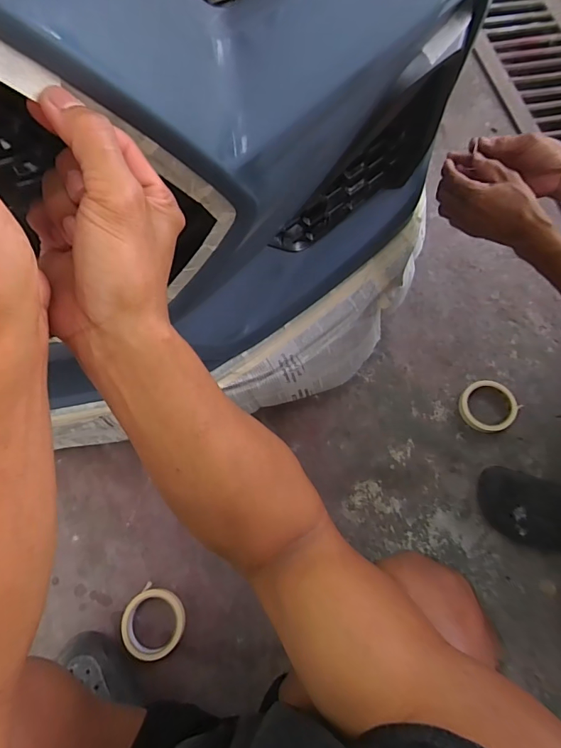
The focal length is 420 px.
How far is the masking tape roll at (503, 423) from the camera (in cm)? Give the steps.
Edges: (458, 406), (521, 406)
Real size ≈ 12.0 cm
Size in pixels = 521 − 458 = 63 px
Depth = focal length × real size / size in pixels = 420 × 12.0 / 63 = 80.0 cm
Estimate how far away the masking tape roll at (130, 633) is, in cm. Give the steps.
Edges: (150, 582), (150, 662)
Real size ≈ 12.9 cm
Size in pixels = 662 − 582 = 80 px
Depth = focal length × real size / size in pixels = 420 × 12.9 / 80 = 67.7 cm
